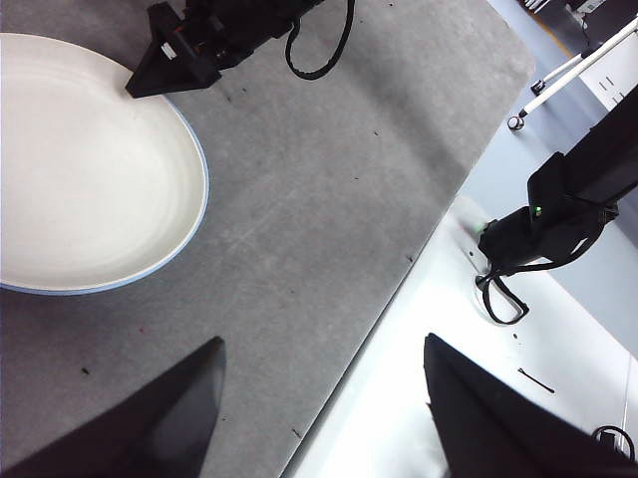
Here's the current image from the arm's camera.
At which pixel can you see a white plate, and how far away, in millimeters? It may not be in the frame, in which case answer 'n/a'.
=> (80,168), 338 mm
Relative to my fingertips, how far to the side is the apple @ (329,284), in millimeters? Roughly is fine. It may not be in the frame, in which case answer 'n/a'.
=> n/a
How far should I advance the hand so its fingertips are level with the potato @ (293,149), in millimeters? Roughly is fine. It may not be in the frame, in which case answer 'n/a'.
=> n/a
